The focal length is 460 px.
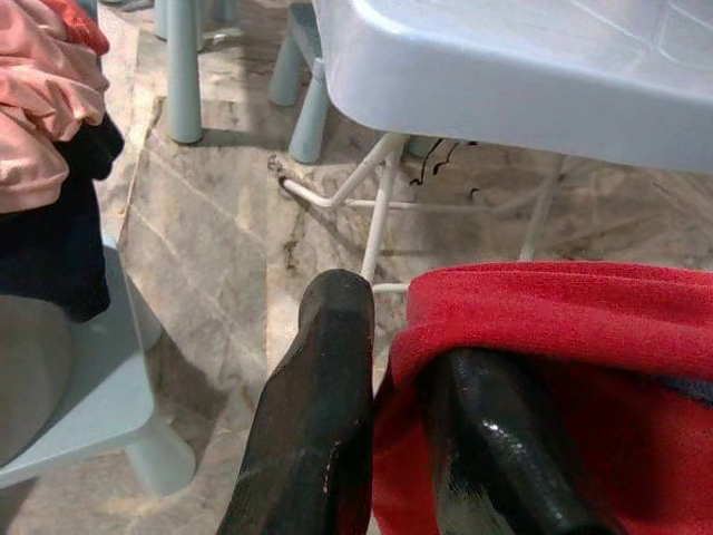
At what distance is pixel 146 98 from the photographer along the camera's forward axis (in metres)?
1.12

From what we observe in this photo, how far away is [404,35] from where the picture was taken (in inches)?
6.92

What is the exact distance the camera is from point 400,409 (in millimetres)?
75

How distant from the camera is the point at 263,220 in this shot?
39.68 inches

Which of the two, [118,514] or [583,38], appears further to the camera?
[118,514]

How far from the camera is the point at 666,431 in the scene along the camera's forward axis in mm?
73

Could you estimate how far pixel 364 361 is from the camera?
65mm

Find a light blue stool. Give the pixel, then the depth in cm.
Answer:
(84, 390), 47.2 cm

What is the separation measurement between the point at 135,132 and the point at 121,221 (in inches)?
10.57

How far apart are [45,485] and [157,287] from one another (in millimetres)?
349

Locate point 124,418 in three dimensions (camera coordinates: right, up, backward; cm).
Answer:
(-24.6, -15.9, -47.0)

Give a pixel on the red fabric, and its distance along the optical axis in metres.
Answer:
(535, 323), 0.061 metres

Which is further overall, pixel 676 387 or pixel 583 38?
pixel 583 38

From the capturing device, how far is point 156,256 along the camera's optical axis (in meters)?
0.88

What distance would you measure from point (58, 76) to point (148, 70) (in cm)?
106.2

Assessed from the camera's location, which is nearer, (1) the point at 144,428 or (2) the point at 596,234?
(1) the point at 144,428

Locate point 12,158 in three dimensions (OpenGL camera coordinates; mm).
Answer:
(-177, 55, -230)

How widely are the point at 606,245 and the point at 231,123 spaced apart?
1.08 m

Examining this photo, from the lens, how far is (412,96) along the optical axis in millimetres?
189
